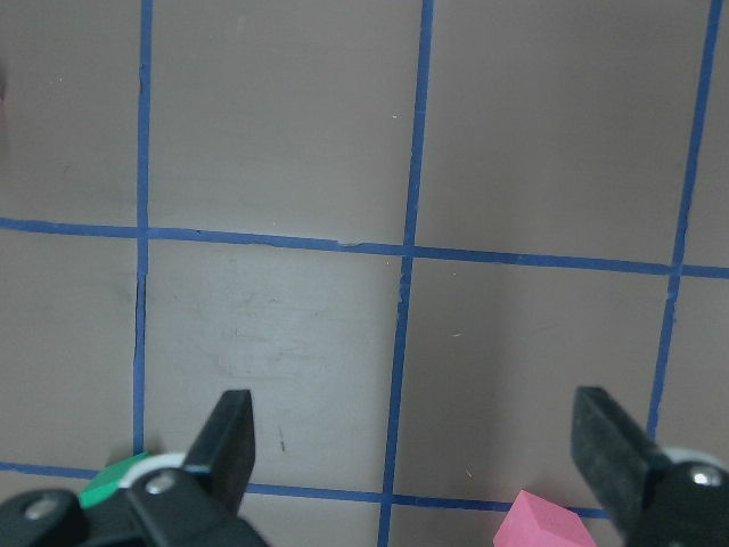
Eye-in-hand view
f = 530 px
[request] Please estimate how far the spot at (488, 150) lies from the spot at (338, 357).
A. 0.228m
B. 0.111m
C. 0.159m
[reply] A
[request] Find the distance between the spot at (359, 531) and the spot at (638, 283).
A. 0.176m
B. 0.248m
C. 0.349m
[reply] C
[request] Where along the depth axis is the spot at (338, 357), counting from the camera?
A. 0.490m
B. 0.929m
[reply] A
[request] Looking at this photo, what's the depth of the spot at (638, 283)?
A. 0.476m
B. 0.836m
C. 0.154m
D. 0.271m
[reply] A
